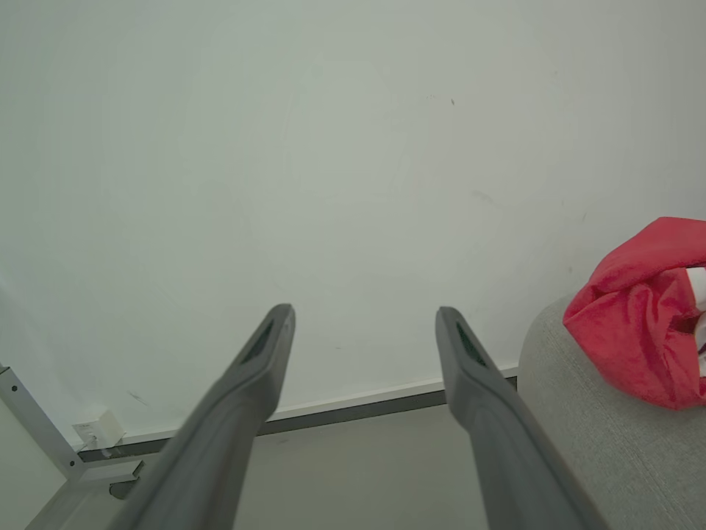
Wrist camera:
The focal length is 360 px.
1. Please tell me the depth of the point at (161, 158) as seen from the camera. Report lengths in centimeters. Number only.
68.5
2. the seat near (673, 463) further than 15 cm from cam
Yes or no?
Yes.
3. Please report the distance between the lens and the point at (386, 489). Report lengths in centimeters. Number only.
63.4
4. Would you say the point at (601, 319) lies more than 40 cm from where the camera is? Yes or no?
No.
